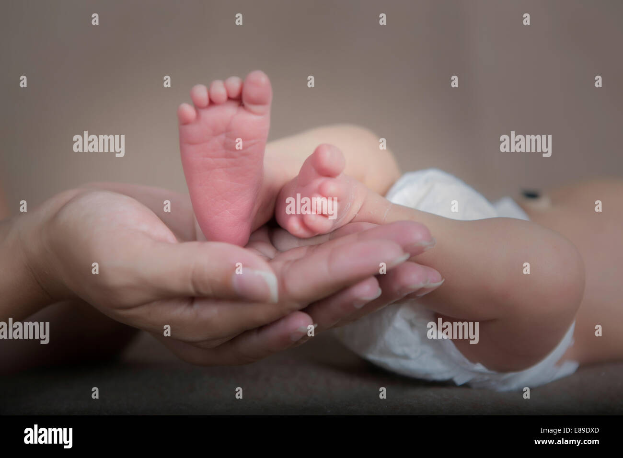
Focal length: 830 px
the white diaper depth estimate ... 0.406 metres.
